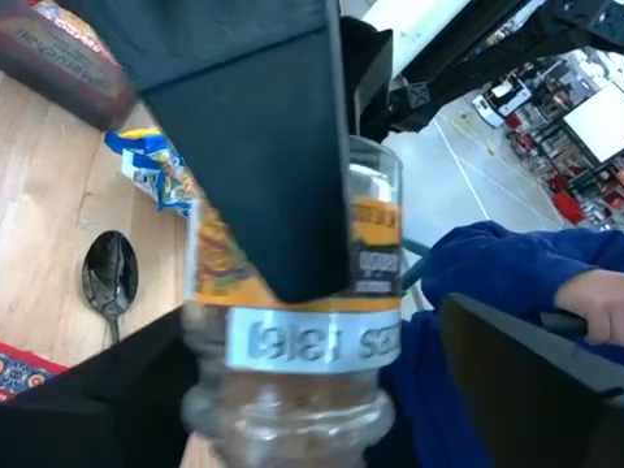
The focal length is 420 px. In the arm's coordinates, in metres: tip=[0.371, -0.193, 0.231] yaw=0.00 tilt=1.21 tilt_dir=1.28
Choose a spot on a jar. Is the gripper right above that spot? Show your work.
Jar: pixel (289, 404)
Going straight down, the gripper lands: below the picture
Error right in the picture ~ -0.025 m
Error up in the picture ~ -0.037 m (measured in the arm's xy plane; from this camera angle, the point appears above the landing spot)
Picture right, in the arm's axes = (cos(yaw), sin(yaw)) = (cos(0.00), sin(0.00)) = (1.000, 0.000)
Picture up, in the arm's axes = (-sin(yaw), cos(yaw)) = (0.000, 1.000)
Move = error right * picture right + error up * picture up = -0.025 * (1.000, 0.000) + (-0.037) * (0.000, 1.000) = (-0.025, -0.037) m
Goal = tip + move = (0.371, -0.193) + (-0.025, -0.037) = (0.346, -0.230) m
Distance to move = sqrt((-0.025)**2 + (-0.037)**2) = 0.045 m
Lined up (within 0.02 m)? 0.045 >= 0.02, so no
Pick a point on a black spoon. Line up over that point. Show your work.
Black spoon: pixel (109, 267)
Going straight down, the gripper lands: below the picture
Error right in the picture ~ -0.025 m
Error up in the picture ~ 0.149 m
Picture right, in the arm's axes = (cos(yaw), sin(yaw)) = (cos(0.00), sin(0.00)) = (1.000, 0.000)
Picture up, in the arm's axes = (-sin(yaw), cos(yaw)) = (0.000, 1.000)
Move = error right * picture right + error up * picture up = -0.025 * (1.000, 0.000) + 0.149 * (0.000, 1.000) = (-0.025, 0.149) m
Goal = tip + move = (0.371, -0.193) + (-0.025, 0.149) = (0.346, -0.044) m
Distance to move = sqrt((-0.025)**2 + 0.149**2) = 0.151 m
Lined up before moving (within 0.02 m)? 0.151 >= 0.02, so no
